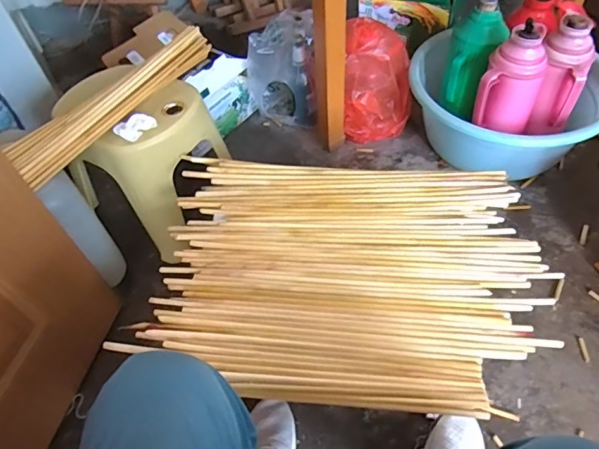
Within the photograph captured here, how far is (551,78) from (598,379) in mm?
637

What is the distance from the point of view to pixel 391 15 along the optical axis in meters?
1.253

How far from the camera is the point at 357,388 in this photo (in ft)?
2.029

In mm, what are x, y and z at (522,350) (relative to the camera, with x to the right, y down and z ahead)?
(314, 177, 620)

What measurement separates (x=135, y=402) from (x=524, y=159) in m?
0.964

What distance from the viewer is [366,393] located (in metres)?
0.614

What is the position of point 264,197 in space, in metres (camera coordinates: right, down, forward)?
(-0.062, -0.048, 0.821)

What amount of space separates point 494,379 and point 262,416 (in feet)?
1.429

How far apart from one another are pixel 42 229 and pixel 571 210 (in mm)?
1115

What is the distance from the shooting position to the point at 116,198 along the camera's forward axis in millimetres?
1196

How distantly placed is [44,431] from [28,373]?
12.0 cm

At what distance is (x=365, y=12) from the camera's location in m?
1.272

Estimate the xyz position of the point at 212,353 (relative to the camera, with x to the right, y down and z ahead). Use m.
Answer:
(-0.124, 0.184, 0.660)

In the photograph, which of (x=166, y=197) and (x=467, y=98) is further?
(x=467, y=98)

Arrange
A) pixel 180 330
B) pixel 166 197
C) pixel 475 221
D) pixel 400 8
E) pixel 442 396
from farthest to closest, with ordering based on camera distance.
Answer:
pixel 400 8 → pixel 166 197 → pixel 475 221 → pixel 180 330 → pixel 442 396

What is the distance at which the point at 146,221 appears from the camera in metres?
0.931

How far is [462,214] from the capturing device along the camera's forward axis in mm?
775

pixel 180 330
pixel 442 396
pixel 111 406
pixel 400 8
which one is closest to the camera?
pixel 111 406

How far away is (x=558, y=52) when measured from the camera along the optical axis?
949 mm

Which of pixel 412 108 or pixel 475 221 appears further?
pixel 412 108

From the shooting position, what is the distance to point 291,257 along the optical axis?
0.748m

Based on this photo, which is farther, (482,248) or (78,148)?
(78,148)

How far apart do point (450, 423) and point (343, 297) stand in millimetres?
312
